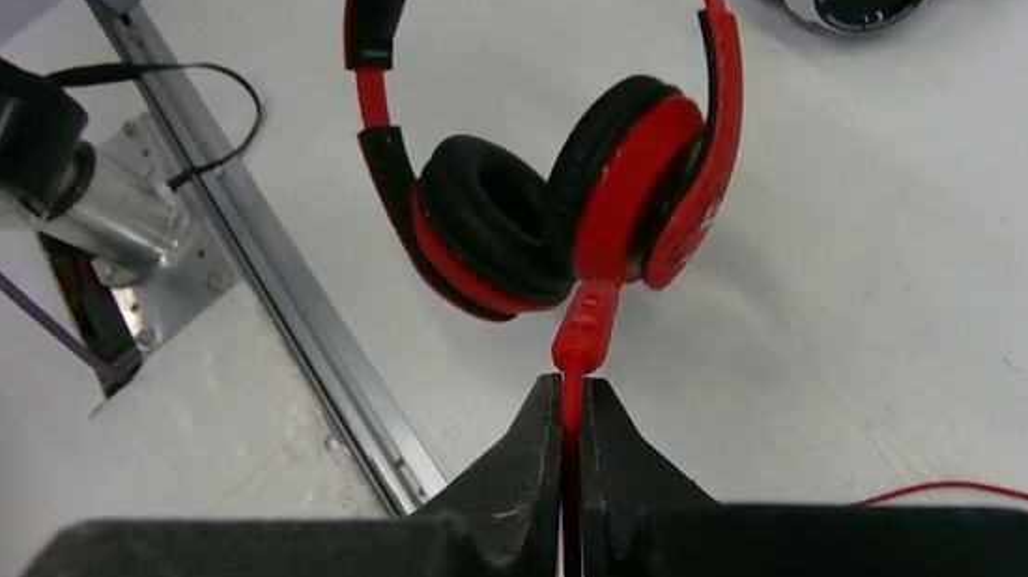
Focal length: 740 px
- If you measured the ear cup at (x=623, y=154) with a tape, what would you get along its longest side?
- 7.8 cm.
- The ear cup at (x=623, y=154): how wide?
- 3.9 cm.
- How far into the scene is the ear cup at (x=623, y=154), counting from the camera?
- 26.3 cm.
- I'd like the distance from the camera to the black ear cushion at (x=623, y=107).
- 26.6 cm.
